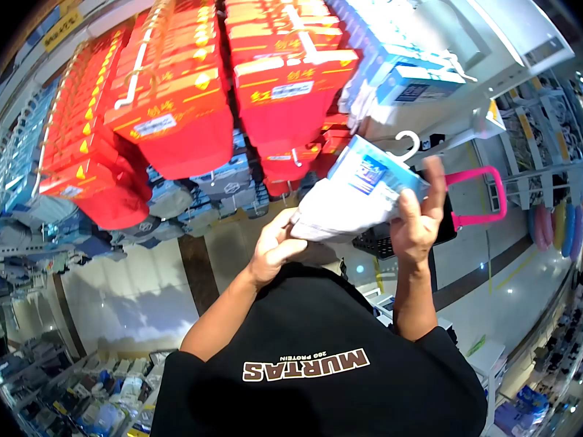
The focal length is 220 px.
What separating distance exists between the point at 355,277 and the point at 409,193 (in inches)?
57.65

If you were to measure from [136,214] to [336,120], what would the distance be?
1.408 ft

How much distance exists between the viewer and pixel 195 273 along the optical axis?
1557 mm

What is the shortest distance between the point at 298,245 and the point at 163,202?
1.269 ft

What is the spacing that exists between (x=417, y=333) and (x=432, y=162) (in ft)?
1.008

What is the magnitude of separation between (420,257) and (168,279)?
178.9 cm

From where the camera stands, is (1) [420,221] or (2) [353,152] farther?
(1) [420,221]

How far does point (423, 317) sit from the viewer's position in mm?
311

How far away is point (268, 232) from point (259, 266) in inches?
2.19

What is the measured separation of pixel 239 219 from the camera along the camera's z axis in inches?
58.87

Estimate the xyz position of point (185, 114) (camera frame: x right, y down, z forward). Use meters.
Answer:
(-0.109, -0.108, 0.192)

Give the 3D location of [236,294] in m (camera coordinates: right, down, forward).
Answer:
(-0.090, 0.122, 0.339)

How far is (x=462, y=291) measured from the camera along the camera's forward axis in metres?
1.788

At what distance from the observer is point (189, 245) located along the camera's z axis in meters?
1.546

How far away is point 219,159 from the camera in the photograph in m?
0.307

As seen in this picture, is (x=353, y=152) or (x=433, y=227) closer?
(x=353, y=152)

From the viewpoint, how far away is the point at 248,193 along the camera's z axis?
0.807 m

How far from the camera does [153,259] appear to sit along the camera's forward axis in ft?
5.098

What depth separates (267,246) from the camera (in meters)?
0.335

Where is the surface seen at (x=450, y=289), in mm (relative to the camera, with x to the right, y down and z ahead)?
(1635, 707, 1789)
